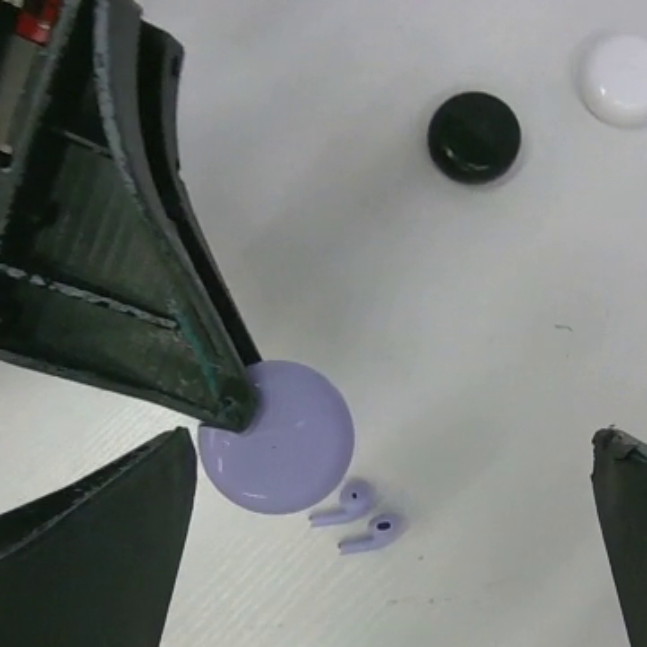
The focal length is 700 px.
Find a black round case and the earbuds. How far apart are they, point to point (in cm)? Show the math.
Black round case: at (474, 135), depth ≈ 35.9 cm
Earbuds: at (352, 499), depth ≈ 33.5 cm
Difference across the image ≈ 19.2 cm
Depth difference = 35.9 − 33.5 = 2.4 cm
Straight-line distance = √(difference across the image² + depth difference²) = √(19.2² + 2.4²) = 19.3 cm
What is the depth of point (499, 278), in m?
0.366
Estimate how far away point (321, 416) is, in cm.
22.0
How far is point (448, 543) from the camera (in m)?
0.343
